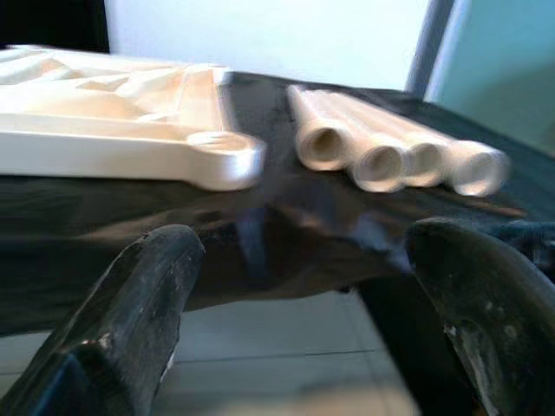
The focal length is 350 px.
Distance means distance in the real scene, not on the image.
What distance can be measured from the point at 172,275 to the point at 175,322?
0.53 inches

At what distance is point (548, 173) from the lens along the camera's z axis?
0.36 metres

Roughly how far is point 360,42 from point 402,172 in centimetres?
70.8

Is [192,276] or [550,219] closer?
[192,276]

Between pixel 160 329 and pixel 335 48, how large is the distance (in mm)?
920

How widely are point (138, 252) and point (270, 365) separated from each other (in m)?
0.88

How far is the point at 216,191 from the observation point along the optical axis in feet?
0.80

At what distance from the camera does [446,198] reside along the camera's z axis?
29.1 centimetres

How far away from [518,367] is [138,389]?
6.8cm

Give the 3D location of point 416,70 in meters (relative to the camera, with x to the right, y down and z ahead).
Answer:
(0.360, -0.343, 0.906)

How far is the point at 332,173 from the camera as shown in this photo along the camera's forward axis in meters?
0.31

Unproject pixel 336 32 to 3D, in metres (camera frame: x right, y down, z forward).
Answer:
(0.145, -0.418, 0.859)

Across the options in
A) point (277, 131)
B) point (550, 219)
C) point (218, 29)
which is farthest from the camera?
point (218, 29)

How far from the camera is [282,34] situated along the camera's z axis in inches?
33.72

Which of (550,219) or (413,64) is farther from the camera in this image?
(413,64)

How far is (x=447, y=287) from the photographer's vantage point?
0.267 ft

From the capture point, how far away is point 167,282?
0.07 meters

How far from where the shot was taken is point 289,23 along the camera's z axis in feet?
2.77

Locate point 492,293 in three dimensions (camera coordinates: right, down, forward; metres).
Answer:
(0.041, 0.017, 0.067)

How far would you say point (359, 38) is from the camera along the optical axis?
86.8 centimetres

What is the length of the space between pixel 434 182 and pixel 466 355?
0.803 ft

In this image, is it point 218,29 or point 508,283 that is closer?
point 508,283

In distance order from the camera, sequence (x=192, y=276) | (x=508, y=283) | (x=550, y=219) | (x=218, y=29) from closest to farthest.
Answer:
1. (x=508, y=283)
2. (x=192, y=276)
3. (x=550, y=219)
4. (x=218, y=29)
